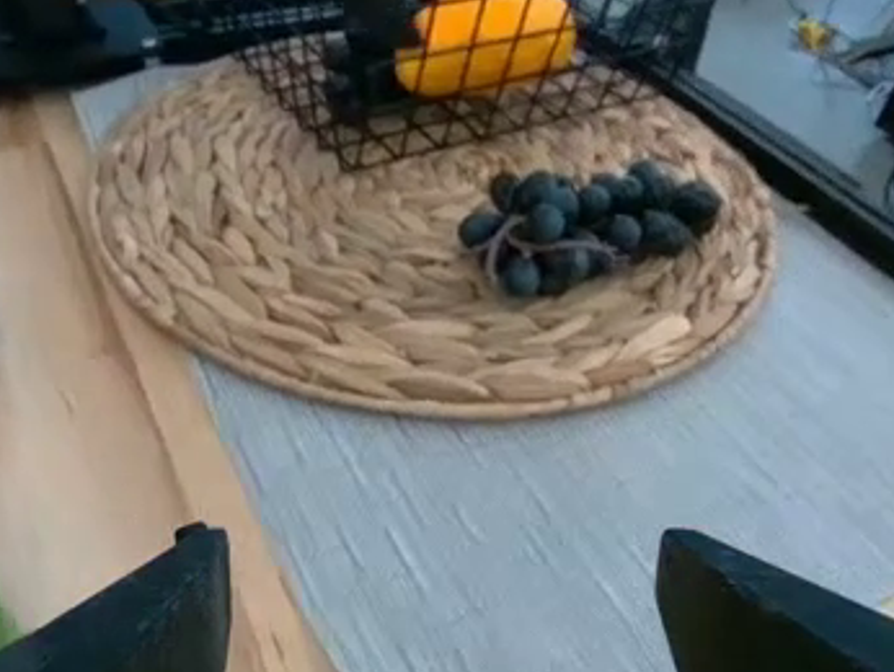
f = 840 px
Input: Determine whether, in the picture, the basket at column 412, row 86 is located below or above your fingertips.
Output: Above.
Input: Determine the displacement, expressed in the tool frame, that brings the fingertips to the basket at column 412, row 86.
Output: Right: 0.6 cm, up: 6.3 cm and forward: 39.6 cm.
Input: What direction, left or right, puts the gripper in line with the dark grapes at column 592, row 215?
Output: Right.
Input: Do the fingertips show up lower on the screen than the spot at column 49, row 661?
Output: No.
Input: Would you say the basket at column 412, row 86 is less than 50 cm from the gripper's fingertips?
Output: Yes.
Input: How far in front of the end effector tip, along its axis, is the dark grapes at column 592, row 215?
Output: About 29.4 cm.
